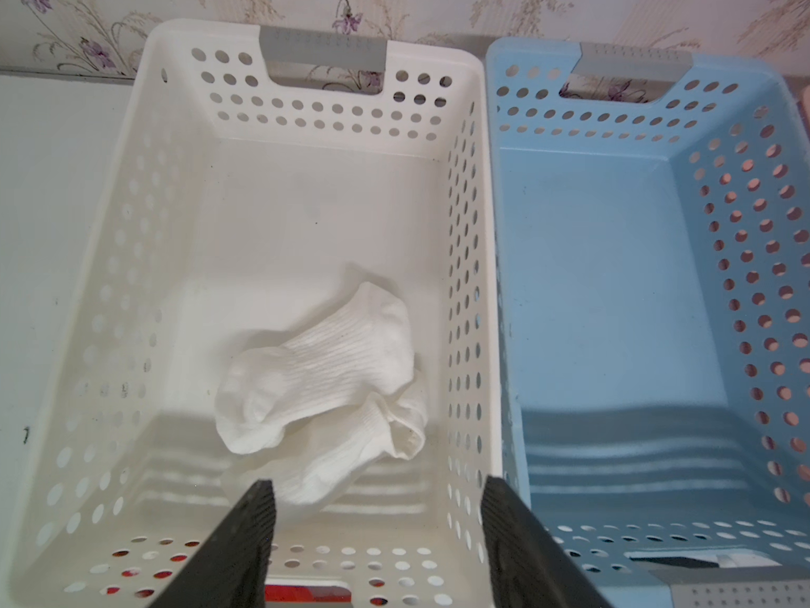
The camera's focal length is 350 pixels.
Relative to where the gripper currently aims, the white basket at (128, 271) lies 14.3 centimeters to the left and 0.9 centimeters up.
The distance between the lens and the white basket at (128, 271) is 20.1 centimeters.
